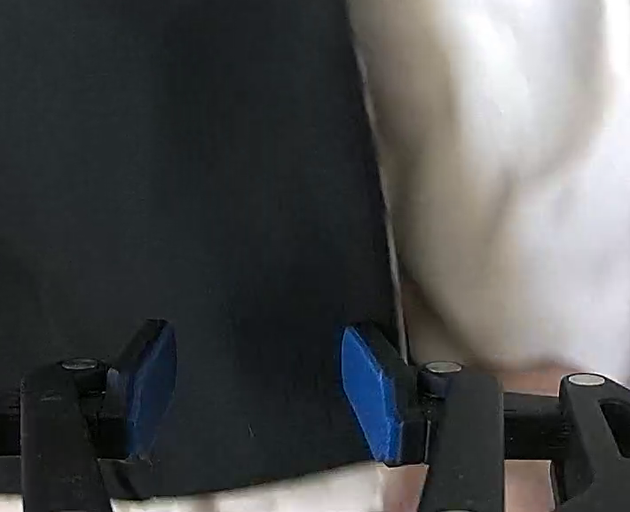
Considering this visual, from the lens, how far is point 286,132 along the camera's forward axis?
190mm

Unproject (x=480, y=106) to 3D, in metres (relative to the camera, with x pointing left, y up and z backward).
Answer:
(-0.050, 0.044, -0.192)

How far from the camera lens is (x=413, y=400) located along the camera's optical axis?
0.323 ft

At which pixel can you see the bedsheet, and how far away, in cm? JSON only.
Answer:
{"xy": [544, 113], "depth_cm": 18.3}

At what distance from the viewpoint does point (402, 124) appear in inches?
7.98

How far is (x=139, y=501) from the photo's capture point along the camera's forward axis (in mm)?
224

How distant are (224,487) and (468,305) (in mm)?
99

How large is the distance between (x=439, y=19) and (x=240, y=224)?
90 mm

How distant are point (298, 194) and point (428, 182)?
0.131 feet

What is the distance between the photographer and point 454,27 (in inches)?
7.71

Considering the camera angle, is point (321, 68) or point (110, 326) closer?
point (321, 68)

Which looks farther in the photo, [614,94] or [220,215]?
[220,215]

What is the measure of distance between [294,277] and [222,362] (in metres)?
0.04

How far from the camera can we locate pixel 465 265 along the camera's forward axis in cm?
19.0

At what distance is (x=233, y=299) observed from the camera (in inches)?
7.94

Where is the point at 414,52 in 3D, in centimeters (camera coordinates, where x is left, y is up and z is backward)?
(-3.2, 6.4, -20.1)

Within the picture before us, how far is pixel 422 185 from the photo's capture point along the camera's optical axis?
198mm

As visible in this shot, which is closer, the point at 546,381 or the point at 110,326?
the point at 546,381
